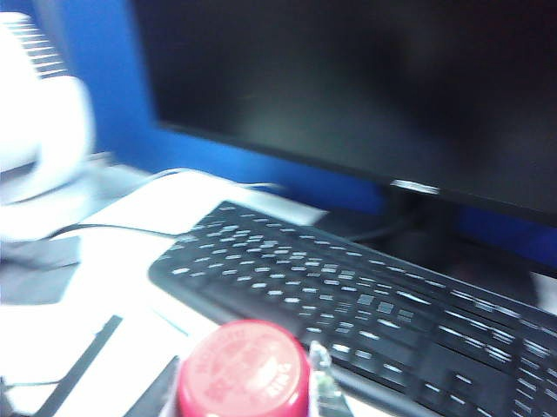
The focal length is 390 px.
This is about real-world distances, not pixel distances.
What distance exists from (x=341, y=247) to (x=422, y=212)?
0.306 feet

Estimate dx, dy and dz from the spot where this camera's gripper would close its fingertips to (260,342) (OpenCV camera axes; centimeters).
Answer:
(0.3, -0.4, 0.0)

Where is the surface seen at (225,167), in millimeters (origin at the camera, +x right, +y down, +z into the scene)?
(-94, -65, 641)

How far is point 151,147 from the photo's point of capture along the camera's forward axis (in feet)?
2.341

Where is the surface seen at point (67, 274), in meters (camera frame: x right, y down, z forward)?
(-0.236, 0.074, 0.435)

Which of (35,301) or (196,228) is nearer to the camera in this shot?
(35,301)

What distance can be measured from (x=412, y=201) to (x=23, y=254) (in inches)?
16.54

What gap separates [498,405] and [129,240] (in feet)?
1.387

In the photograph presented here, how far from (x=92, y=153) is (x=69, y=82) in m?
0.325

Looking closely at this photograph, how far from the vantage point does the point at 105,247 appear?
48.7 centimetres

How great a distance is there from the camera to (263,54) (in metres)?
0.350

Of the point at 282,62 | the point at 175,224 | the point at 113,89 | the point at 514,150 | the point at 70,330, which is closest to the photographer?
the point at 514,150

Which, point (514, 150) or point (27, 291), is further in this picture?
point (27, 291)

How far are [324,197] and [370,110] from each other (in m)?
0.248

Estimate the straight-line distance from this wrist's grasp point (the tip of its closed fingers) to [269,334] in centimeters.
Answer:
0.8

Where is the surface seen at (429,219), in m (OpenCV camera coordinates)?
(0.145, 0.012, 0.395)

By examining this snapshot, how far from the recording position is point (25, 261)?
433 millimetres

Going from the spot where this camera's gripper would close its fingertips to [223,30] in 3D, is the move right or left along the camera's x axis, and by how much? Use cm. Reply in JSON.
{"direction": "left", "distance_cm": 4.6}

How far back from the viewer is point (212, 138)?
1.435 ft

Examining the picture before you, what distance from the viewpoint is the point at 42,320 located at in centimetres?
39.0

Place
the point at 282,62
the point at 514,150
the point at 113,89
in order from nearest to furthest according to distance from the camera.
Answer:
the point at 514,150 < the point at 282,62 < the point at 113,89

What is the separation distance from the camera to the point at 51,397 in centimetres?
32.3

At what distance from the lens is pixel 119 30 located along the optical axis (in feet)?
2.036

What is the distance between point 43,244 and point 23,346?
14.0 cm

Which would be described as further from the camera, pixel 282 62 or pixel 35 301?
pixel 35 301

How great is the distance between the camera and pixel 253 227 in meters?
0.471

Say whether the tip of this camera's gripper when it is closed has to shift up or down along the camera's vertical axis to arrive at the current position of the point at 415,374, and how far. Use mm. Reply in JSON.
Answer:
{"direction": "down", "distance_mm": 98}
